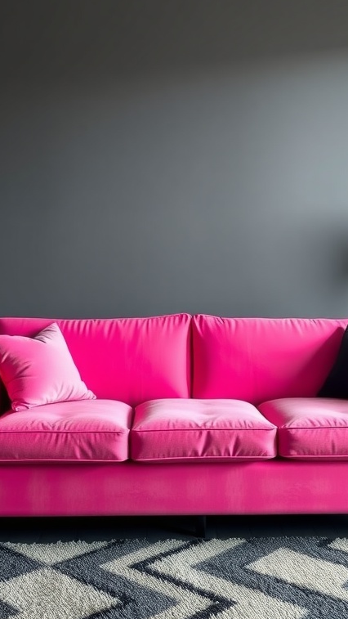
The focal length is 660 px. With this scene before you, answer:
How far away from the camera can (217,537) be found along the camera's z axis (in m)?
2.62

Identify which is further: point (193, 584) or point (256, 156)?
point (256, 156)

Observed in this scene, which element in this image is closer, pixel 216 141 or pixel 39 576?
pixel 39 576

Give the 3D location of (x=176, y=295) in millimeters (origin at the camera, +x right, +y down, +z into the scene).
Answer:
(16, -78, 3681)

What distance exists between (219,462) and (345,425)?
19.6 inches

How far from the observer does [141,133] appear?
12.0 ft

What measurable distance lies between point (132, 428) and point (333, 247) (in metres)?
1.74

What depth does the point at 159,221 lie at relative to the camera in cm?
368

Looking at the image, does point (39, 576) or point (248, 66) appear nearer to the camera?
point (39, 576)

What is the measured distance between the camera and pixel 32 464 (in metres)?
2.52

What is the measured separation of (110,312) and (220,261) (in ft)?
2.22

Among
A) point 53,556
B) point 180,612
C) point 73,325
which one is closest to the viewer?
point 180,612

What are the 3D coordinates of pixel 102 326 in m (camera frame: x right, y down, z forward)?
(-0.36, 0.08, 3.32)

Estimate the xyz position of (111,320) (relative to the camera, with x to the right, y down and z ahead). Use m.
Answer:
(-0.32, 0.06, 3.35)

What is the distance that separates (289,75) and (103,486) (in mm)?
2480

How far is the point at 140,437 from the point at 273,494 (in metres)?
0.55

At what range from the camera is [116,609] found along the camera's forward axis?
2.01 metres

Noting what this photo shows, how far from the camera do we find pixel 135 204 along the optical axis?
3.67m

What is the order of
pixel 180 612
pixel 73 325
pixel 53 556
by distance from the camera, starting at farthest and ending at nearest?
1. pixel 73 325
2. pixel 53 556
3. pixel 180 612

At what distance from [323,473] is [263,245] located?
1.51 meters

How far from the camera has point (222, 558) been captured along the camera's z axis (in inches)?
94.8

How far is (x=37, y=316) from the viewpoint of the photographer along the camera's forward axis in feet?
12.0

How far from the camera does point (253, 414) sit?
2675mm
